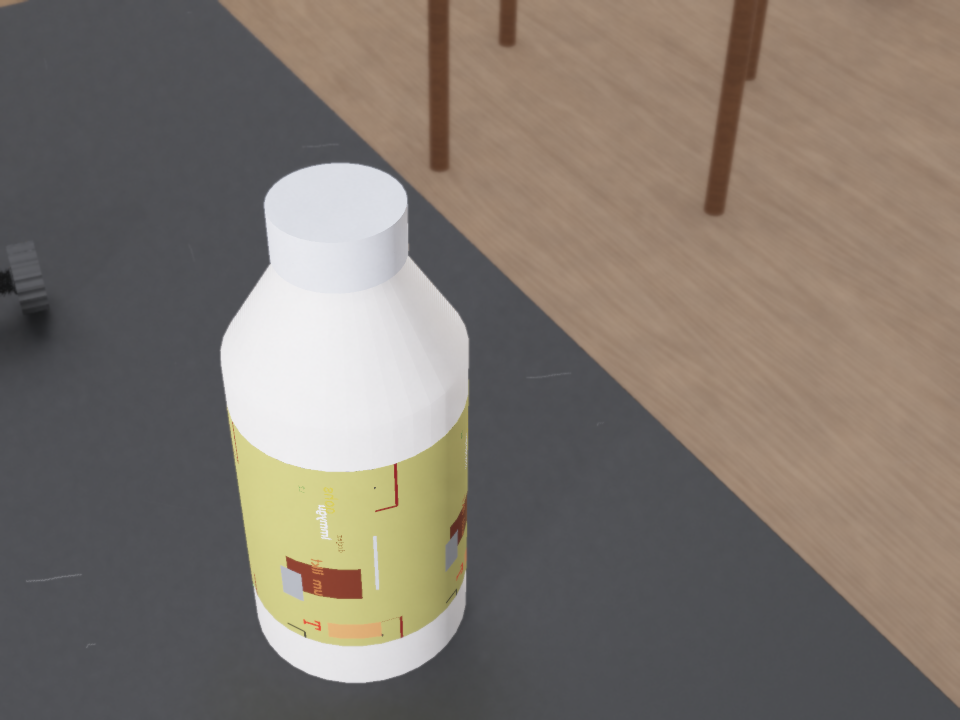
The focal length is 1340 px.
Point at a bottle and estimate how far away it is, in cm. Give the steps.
Pixel: (350, 432)
Edges: (229, 422), (467, 422)
Size in pixels = 467 - 229 = 238 px
Physical size ≈ 5.5 cm
Distance from the camera = focal length * physical size / size in pixels = 1340 * 5.5 / 238 = 31.0 cm
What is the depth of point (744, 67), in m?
1.634
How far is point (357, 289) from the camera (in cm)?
28.0
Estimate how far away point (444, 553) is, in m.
0.330
